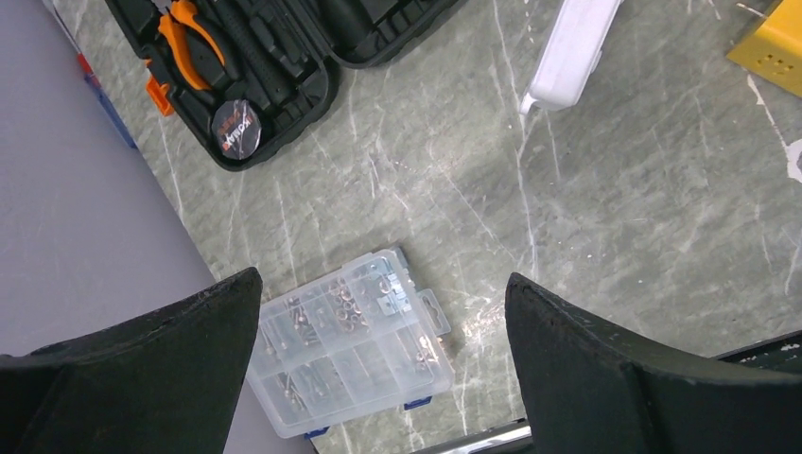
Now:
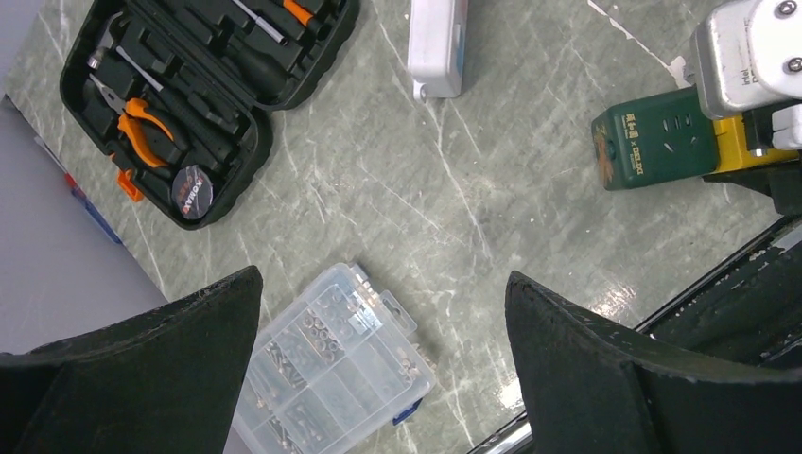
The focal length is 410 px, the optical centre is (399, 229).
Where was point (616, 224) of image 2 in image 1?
[669, 283]
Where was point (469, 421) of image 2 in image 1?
[469, 413]
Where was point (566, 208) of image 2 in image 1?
[627, 255]
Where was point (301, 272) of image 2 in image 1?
[337, 239]
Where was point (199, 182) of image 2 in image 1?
[246, 120]
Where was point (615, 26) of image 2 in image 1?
[750, 85]
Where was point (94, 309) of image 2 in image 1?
[107, 223]
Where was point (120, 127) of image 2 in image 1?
[161, 29]
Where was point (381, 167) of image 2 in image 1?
[450, 159]
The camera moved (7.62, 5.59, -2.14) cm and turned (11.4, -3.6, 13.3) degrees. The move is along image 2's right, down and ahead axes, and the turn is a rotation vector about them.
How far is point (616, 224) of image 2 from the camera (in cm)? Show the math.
Match in image 1: (669, 283)
Lens distortion: small
Without the rotation = (669, 283) rotated by (-11.4, 3.6, -13.3) degrees = (733, 300)
Shift in x = 733 − 616 = 117 px
Pixels from centre = 733 − 399 = 334 px
Depth = (focal length × move right − pixels from centre × move ahead) / shift = (410 × 7.62 − 334 × (-2.14)) / 117 = (3124.2 − (-714.76)) / 117 = 3838.96 / 117 = 32.8 cm
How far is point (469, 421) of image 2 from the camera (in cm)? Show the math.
Match in image 1: (469, 413)
Lens distortion: small
Without the rotation = (469, 413) rotated by (-11.4, 3.6, -13.3) degrees = (562, 497)
Shift in x = 562 − 469 = 93 px
Pixels from centre = 562 − 399 = 163 px
Depth = (focal length × move right − pixels from centre × move ahead) / shift = (410 × 7.62 − 163 × (-2.14)) / 93 = (3124.2 − (-348.82)) / 93 = 3473.02 / 93 = 37.3 cm
